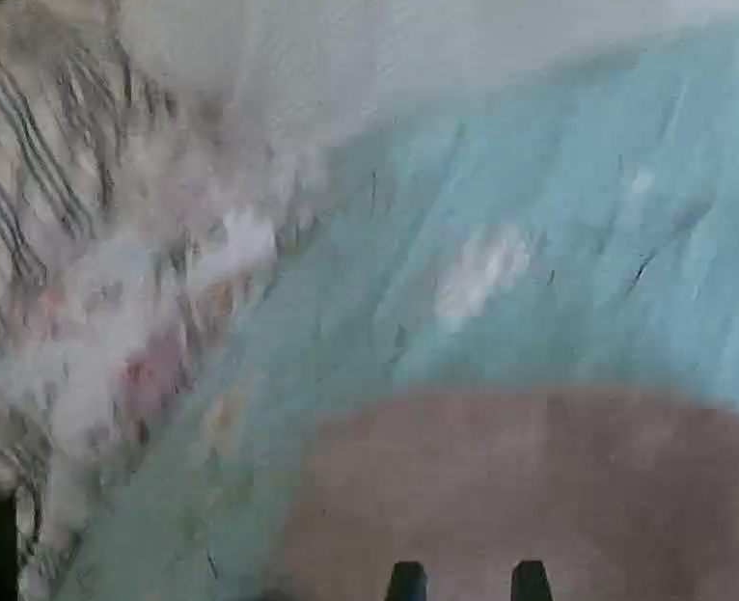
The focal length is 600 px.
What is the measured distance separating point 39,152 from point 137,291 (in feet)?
0.722

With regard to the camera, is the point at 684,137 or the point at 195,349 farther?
the point at 195,349

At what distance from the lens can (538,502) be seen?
7.36 inches

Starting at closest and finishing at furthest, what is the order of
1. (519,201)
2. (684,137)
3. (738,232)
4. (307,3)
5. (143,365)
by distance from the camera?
(738,232), (684,137), (519,201), (307,3), (143,365)

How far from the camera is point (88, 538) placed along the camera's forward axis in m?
0.498

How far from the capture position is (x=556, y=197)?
325 millimetres

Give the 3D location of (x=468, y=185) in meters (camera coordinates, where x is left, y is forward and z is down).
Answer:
(-0.062, 0.385, -0.076)

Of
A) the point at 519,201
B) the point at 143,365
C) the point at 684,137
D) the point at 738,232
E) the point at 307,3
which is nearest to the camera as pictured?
the point at 738,232

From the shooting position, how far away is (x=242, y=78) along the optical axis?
0.544 m

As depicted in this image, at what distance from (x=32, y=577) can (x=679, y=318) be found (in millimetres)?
608

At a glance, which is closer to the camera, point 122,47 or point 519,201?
point 519,201

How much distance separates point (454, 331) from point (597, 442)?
140 millimetres

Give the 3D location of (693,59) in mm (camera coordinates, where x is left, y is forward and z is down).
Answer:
(-177, 293, -152)

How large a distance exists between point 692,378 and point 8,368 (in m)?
0.601

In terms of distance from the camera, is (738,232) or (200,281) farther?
(200,281)

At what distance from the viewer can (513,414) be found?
21.9 cm

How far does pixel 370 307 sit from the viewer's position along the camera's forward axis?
1.275 feet

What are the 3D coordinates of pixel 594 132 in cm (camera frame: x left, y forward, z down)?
(-13.0, 33.5, -10.7)

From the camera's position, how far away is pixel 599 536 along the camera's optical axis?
164 millimetres

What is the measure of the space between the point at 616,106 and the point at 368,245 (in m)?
0.195

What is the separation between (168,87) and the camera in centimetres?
61.0

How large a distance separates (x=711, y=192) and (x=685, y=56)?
11.6 centimetres

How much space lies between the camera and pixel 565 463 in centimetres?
19.0
